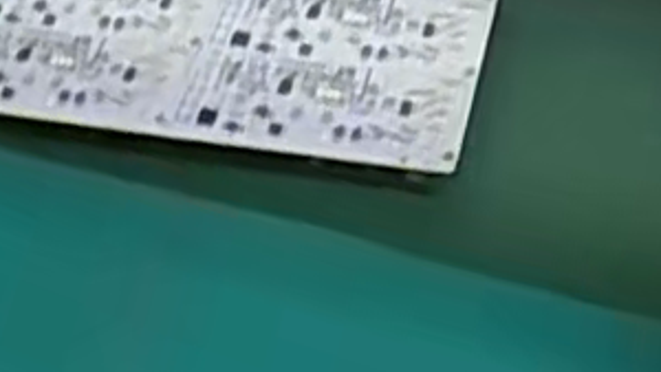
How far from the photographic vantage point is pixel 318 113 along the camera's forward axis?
1.485 feet

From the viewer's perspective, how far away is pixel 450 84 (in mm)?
457

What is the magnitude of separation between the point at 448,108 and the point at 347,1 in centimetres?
7.0

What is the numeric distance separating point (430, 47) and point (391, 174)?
55 mm

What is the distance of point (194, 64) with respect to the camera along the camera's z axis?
474mm

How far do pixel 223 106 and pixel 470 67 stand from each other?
0.090 metres

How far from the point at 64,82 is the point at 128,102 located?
28 millimetres

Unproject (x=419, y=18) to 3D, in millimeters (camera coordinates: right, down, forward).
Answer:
(34, -63, 482)

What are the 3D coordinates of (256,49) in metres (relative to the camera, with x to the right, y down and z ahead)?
(-0.028, -0.051, 0.476)

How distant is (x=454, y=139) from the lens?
44.1 cm

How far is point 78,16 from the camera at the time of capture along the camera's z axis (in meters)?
0.495

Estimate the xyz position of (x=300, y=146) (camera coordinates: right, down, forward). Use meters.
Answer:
(-0.010, -0.014, 0.447)

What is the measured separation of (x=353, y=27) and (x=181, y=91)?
0.070 metres

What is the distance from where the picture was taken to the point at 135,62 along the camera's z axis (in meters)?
0.476

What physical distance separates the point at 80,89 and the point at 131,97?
0.021 meters

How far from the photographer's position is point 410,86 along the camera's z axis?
1.499ft

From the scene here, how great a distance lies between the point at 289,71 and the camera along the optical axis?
46.7 centimetres

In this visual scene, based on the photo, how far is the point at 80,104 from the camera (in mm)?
465
